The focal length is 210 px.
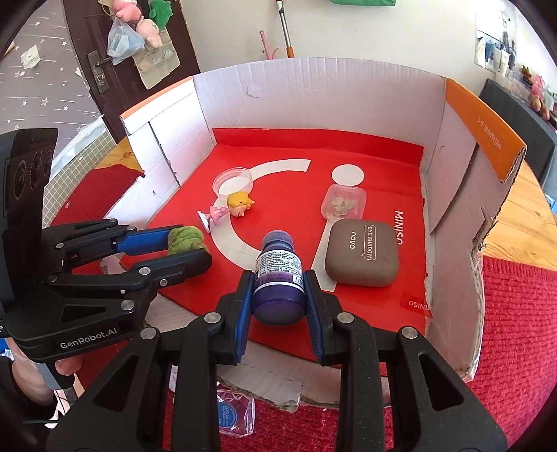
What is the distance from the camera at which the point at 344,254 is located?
12.7cm

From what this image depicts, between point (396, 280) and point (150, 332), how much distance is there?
143 millimetres

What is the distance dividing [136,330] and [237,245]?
0.10 meters

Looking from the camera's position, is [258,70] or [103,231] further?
[258,70]

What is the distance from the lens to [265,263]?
114 mm

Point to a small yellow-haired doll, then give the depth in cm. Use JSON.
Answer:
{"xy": [232, 207], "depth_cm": 17.9}

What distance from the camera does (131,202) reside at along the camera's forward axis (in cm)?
18.0

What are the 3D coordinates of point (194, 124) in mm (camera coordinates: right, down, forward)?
(-102, -122, 236)

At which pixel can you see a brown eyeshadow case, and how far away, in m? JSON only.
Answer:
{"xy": [362, 256], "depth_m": 0.124}

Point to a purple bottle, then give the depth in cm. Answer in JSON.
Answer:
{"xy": [277, 278], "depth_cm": 10.2}

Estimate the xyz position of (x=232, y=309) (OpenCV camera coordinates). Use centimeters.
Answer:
(-1.9, 3.7, 8.4)

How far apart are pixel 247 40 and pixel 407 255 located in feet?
4.63

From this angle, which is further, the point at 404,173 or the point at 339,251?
the point at 404,173

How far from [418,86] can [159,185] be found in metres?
0.28

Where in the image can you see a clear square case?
(344,205)

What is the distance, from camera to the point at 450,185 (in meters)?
0.12

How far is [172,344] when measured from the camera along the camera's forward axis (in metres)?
0.07

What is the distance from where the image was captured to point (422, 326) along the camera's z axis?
97 mm

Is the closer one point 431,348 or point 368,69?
point 431,348

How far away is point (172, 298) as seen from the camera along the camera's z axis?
14.0cm

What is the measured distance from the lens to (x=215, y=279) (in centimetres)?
15.2
